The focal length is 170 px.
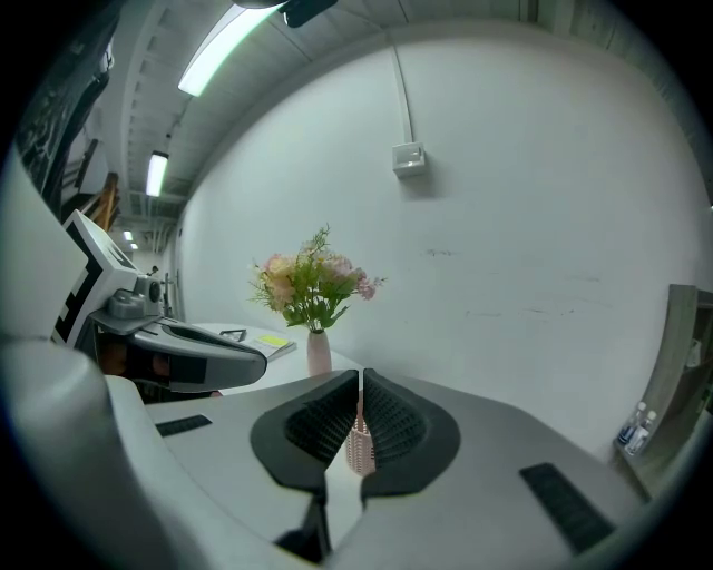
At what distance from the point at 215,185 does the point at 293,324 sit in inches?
71.00

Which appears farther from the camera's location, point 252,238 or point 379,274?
point 252,238

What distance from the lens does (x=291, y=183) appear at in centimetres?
65.0

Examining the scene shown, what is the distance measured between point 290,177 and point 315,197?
0.224 m

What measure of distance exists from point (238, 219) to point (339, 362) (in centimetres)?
102.3

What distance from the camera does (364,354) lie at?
0.512 m

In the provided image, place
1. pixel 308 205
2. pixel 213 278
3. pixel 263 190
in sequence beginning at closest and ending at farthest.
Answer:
pixel 308 205 → pixel 263 190 → pixel 213 278

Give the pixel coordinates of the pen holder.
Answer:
(360, 450)

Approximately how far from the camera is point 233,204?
36.82 inches

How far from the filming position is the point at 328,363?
0.376 meters

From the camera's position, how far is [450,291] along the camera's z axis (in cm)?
39.9

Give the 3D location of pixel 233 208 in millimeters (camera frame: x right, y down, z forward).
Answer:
(-855, -526, 934)

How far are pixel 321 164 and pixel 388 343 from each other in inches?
27.41

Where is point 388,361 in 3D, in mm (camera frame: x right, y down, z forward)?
(88, 227, 477)

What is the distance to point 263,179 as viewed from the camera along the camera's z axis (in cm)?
75.9

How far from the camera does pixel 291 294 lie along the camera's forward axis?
0.290 m

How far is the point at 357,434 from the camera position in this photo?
0.537ft
